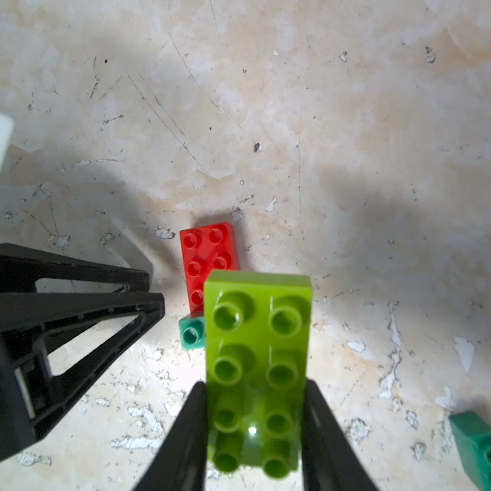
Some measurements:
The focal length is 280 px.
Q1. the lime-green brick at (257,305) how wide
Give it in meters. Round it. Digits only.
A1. 0.03

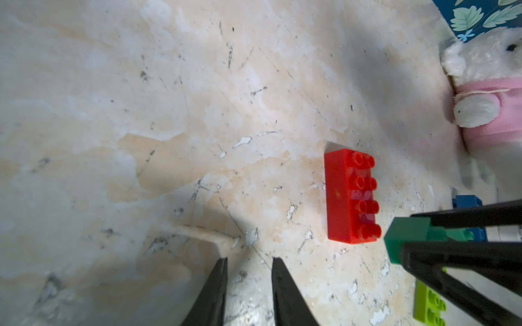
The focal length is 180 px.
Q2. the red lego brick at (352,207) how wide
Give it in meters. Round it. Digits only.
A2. 0.03

